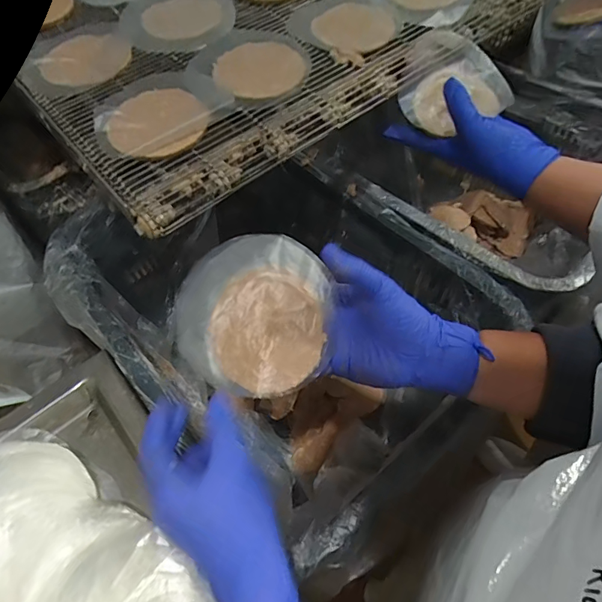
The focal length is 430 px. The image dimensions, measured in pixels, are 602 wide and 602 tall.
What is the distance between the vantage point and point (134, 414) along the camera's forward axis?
0.445 m

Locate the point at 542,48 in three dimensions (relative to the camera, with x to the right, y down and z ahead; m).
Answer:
(0.462, -0.483, 0.812)

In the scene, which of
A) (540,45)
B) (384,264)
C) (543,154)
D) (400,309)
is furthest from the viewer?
(540,45)

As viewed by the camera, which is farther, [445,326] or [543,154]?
[543,154]

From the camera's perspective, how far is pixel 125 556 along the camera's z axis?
352mm

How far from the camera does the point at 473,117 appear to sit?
38.9 cm

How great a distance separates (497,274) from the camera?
0.476 metres

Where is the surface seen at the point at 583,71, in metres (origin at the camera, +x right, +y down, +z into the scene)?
(0.530, -0.431, 0.797)

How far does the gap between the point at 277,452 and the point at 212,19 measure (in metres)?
0.549

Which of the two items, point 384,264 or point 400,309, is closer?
point 400,309

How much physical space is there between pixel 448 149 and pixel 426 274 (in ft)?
0.512

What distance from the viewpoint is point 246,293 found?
1.056 feet

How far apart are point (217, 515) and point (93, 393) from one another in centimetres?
26.4

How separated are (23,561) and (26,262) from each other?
1.574 ft

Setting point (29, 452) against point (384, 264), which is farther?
point (384, 264)

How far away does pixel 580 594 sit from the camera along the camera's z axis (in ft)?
0.574

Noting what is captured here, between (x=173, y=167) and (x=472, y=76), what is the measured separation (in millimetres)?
332

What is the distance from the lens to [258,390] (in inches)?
12.16

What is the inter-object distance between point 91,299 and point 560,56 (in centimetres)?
91.3

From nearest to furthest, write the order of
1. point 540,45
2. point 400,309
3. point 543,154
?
point 400,309 → point 543,154 → point 540,45

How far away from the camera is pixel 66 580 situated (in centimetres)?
34.2

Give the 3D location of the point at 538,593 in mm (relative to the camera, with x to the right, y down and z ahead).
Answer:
(111, 137, 199)

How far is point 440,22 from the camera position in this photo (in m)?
0.458
